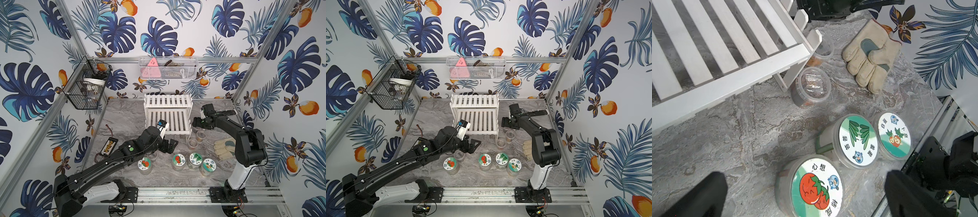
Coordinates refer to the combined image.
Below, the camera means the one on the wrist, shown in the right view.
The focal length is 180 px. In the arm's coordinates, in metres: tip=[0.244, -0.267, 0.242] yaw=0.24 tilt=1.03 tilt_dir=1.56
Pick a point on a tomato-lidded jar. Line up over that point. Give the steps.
Tomato-lidded jar: at (811, 190)
Spot straight below the gripper: (751, 185)
Gap right in the picture ≈ 0.066 m
Gap up in the picture ≈ -0.006 m
Picture right, in the arm's axes = (cos(yaw), sin(yaw)) = (cos(0.24), sin(0.24)) = (0.971, 0.238)
Picture up, in the arm's axes = (-sin(yaw), cos(yaw)) = (-0.238, 0.971)
Move = gap right × picture right + gap up × picture up = 0.066 × (0.971, 0.238) + (-0.006) × (-0.238, 0.971) = (0.066, 0.010) m
Goal = tip + move = (0.244, -0.267) + (0.066, 0.010) = (0.310, -0.257) m
Length of the move = √(0.066² + 0.010²) = 0.067 m
Lined up before the move (within 0.02 m)? 0.067 ≥ 0.02, so no
